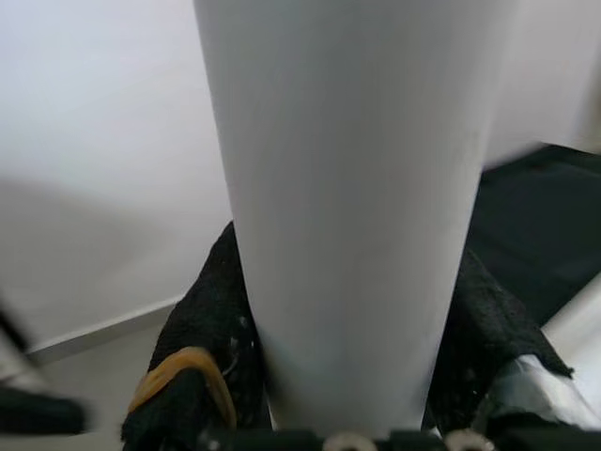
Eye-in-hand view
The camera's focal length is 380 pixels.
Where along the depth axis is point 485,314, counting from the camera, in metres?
0.061
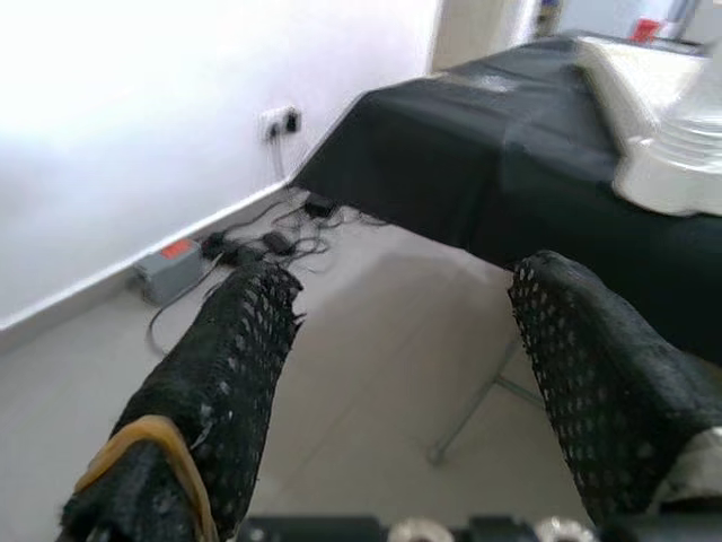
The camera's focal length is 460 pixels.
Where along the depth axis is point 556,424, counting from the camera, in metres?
0.079
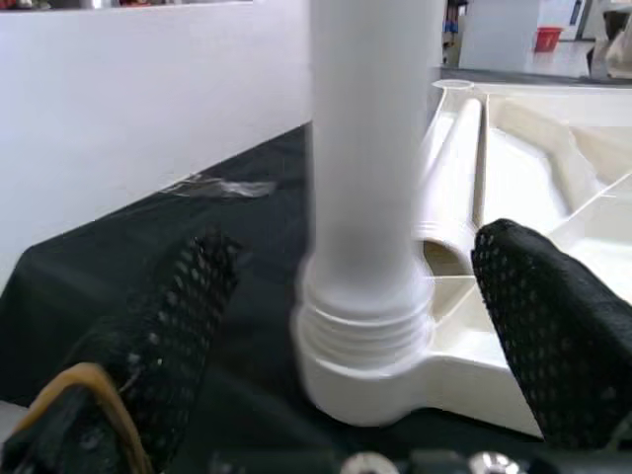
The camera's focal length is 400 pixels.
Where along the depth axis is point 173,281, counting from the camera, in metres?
0.071
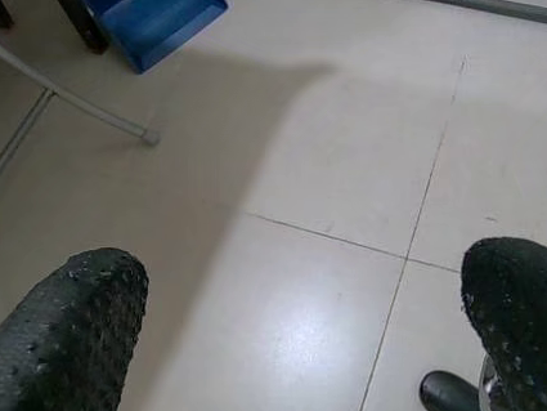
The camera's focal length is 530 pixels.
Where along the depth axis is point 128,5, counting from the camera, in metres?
1.181
